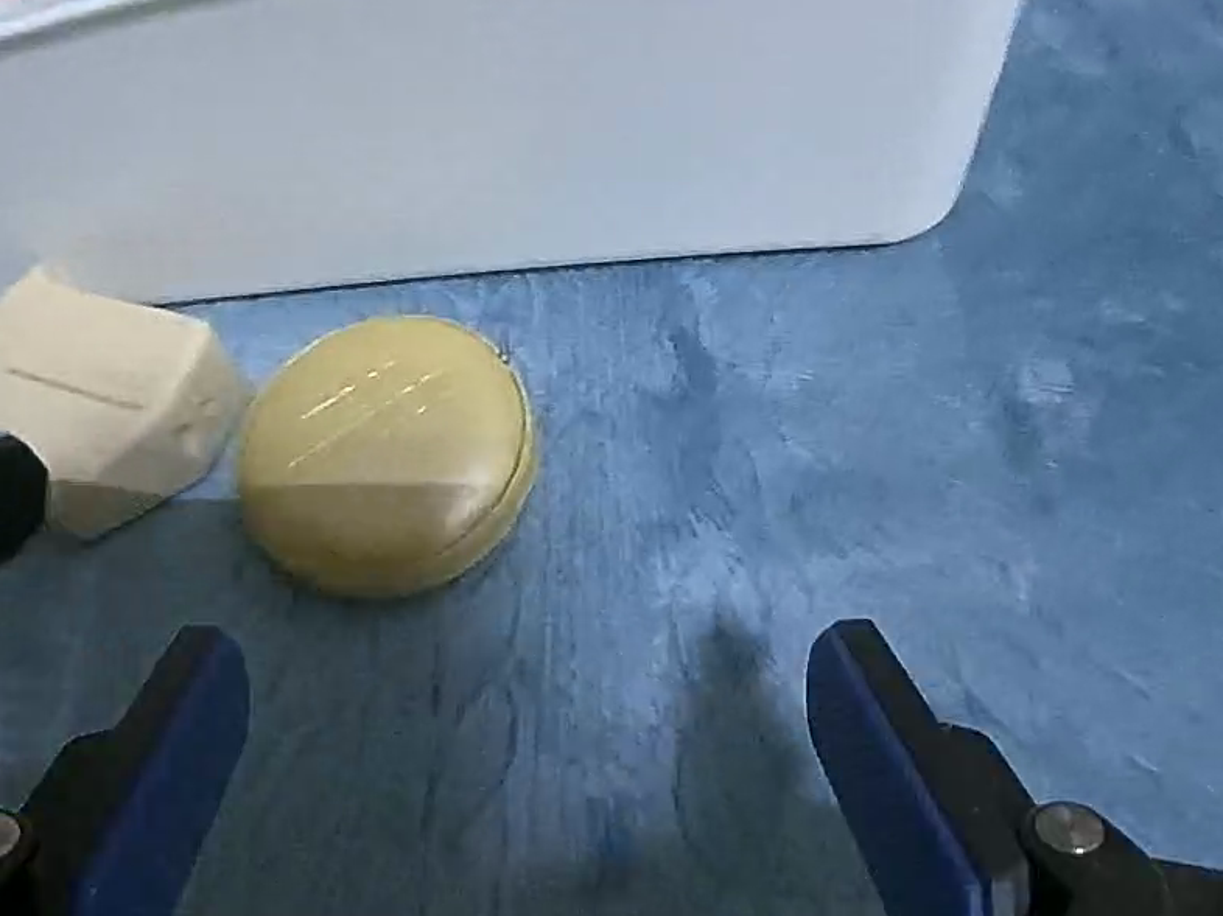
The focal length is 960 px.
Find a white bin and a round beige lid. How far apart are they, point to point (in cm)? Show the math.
White bin: pixel (736, 61), depth: about 14.6 cm
Round beige lid: pixel (391, 440), depth: about 15.7 cm
Offset across the image: about 8.3 cm
Depth offset = 15.7 - 14.6 = 1.1 cm
Distance = sqrt(offset across the image^2 + depth offset^2) = sqrt(8.3^2 + 1.1^2) = 8.4 cm
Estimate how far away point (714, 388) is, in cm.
17.2
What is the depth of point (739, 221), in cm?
17.9
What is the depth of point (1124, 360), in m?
0.161
